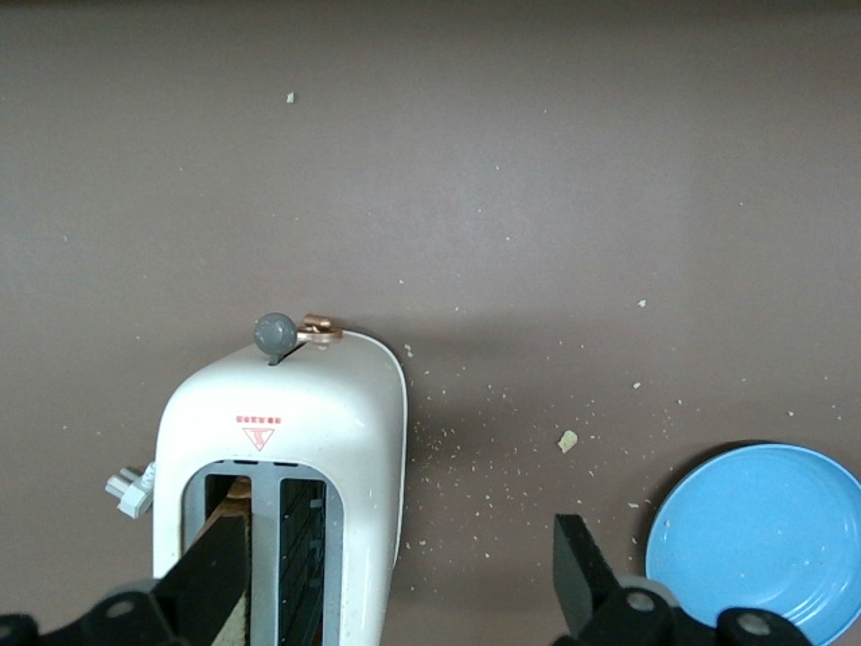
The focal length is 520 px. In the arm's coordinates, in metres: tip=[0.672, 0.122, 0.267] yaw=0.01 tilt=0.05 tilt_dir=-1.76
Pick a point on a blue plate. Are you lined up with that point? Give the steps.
Blue plate: at (758, 530)
Going straight down, the gripper lands at: (426, 358)
Gap right in the image ≈ 0.288 m
Gap up in the image ≈ -0.159 m
Image right, in the arm's axes = (cos(yaw), sin(yaw)) = (cos(0.01), sin(0.01)) = (1.000, 0.010)
Image up, in the arm's axes = (-sin(yaw), cos(yaw)) = (-0.010, 1.000)
Move = gap right × image right + gap up × image up = 0.288 × (1.000, 0.010) + (-0.159) × (-0.010, 1.000) = (0.290, -0.156) m
Goal = tip + move = (0.672, 0.122) + (0.290, -0.156) = (0.962, -0.034) m
Distance to move = √(0.290² + (-0.156)²) = 0.329 m
Lined up (within 0.02 m)? 0.329 ≥ 0.02, so no
